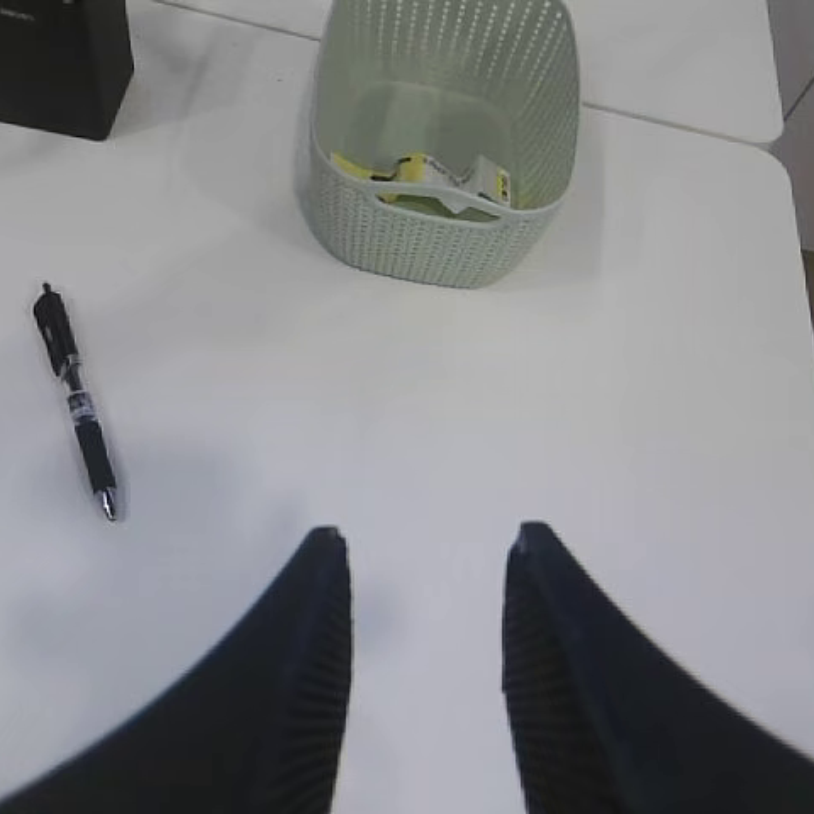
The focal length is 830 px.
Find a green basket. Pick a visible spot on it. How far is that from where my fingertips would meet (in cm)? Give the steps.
Where the fingertips would meet: pixel (423, 550), depth ≈ 12.1 cm
Green basket: pixel (438, 238), depth ≈ 46.4 cm
Ahead = object depth - fingertip depth = 46.4 - 12.1 = 34.3 cm
Right of the fingertips ≈ 0.5 cm
Down from the fingertips ≈ -10.2 cm
Distance = sqrt(ahead^2 + right^2 + down^2) = sqrt(34.3^2 + 0.5^2 + (-10.2)^2) = 35.8 cm
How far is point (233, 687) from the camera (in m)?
0.08
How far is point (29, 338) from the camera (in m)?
0.46
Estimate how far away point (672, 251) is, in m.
0.57
